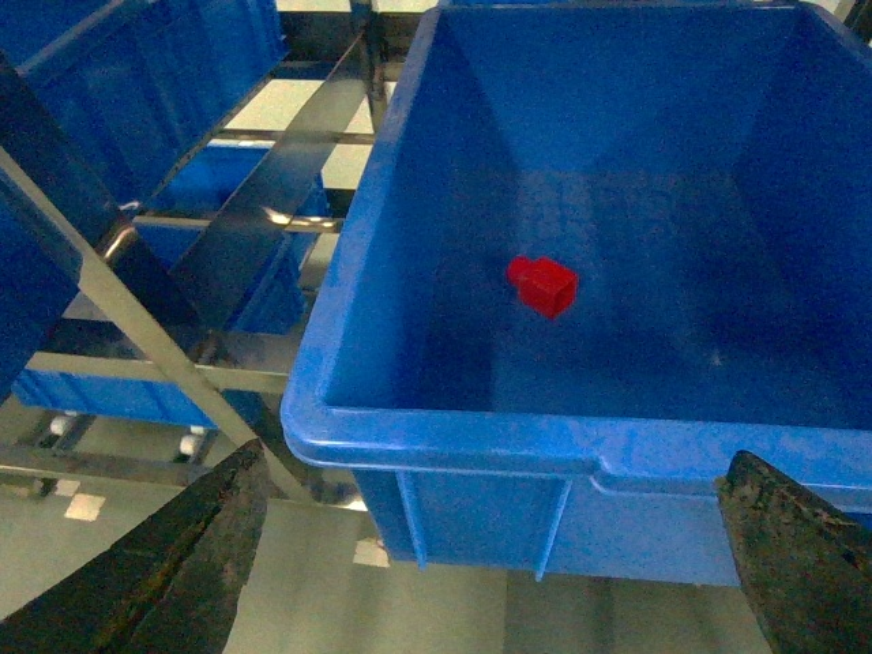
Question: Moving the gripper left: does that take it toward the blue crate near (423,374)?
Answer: yes

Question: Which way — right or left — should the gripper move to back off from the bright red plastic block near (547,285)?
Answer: left

